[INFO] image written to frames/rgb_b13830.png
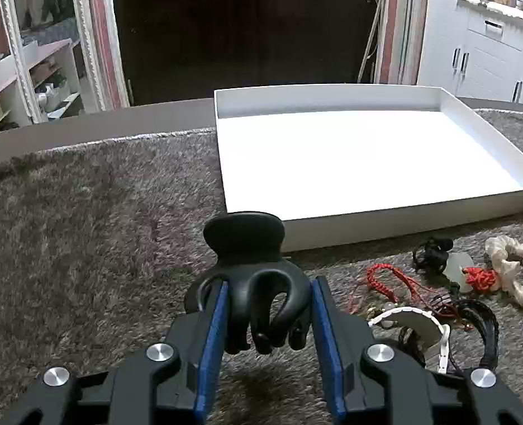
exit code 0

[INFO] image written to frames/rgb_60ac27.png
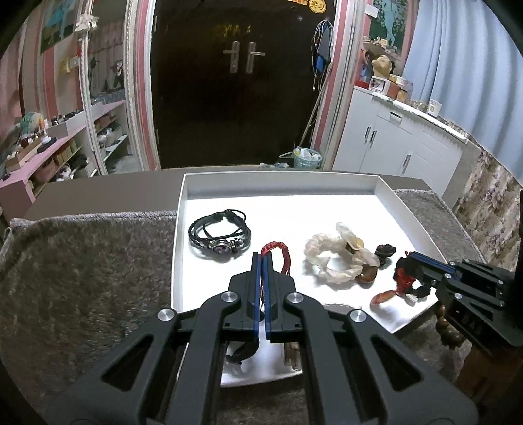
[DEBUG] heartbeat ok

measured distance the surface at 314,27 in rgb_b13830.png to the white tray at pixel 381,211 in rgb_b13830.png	176.7 centimeters
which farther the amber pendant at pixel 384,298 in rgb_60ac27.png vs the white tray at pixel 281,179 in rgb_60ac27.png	the white tray
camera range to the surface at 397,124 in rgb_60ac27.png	92.7 centimeters
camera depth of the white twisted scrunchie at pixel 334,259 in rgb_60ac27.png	22.2 centimeters
